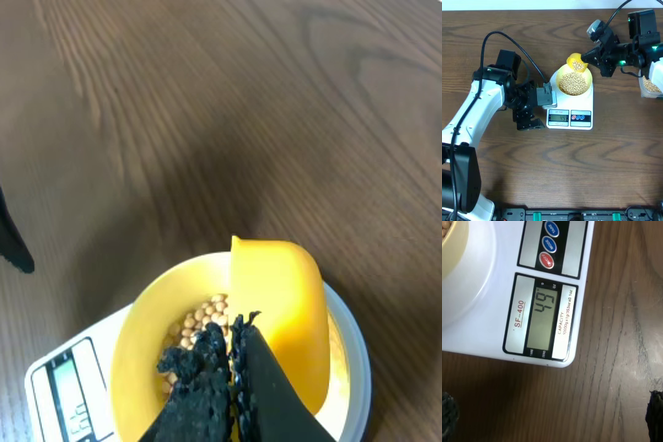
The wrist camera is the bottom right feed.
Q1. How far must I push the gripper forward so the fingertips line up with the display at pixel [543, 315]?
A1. 9.3 cm.

